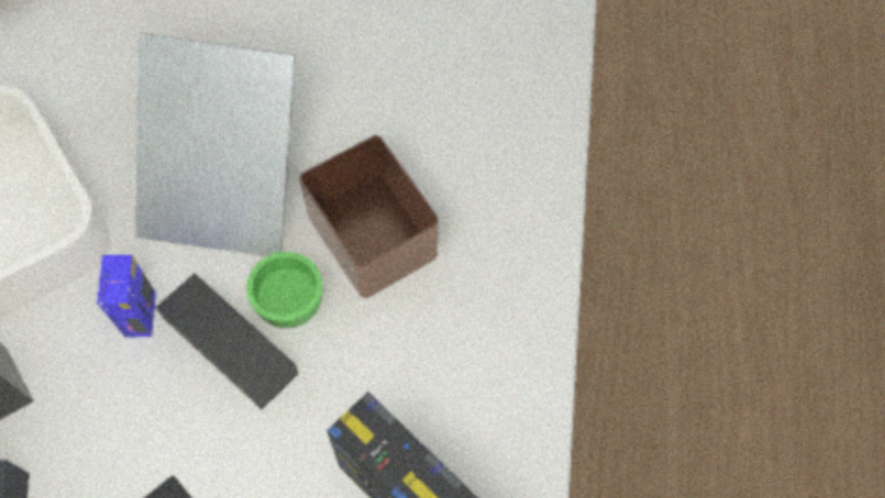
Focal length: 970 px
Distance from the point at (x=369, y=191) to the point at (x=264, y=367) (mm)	168 mm
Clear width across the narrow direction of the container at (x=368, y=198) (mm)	66 mm
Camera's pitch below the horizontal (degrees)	65°
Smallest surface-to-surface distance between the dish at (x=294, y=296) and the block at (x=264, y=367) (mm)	9 mm
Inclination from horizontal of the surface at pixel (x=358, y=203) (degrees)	0°
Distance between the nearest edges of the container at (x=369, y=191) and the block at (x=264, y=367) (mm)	73 mm
